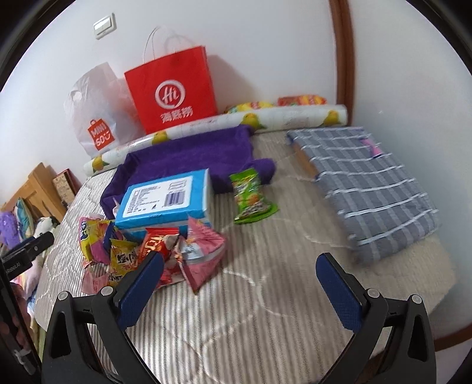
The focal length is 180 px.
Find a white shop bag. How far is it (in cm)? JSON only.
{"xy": [99, 107], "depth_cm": 34.8}
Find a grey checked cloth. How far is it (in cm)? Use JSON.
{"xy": [386, 212], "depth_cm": 21.3}
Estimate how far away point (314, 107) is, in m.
0.433
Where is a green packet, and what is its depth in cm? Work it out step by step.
Pixel: (254, 207)
Endpoints: (241, 172), (258, 220)
Size in pixels = √((258 − 241)² + (220 − 172)²) = 51 px
Real size ≈ 7.6 cm
Depth = focal length × real size / size in pixels = 180 × 7.6 / 51 = 26.8 cm
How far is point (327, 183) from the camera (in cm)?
25.8
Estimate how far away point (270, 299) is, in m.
0.188
